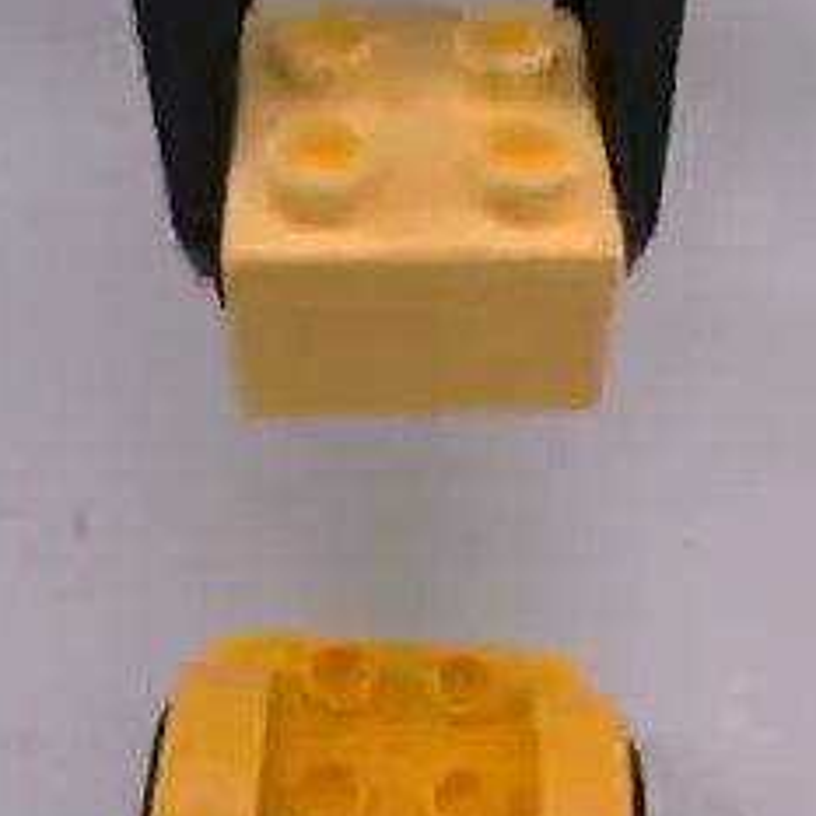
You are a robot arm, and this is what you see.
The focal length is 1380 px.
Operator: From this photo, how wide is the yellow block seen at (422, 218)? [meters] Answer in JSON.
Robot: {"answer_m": 0.031}
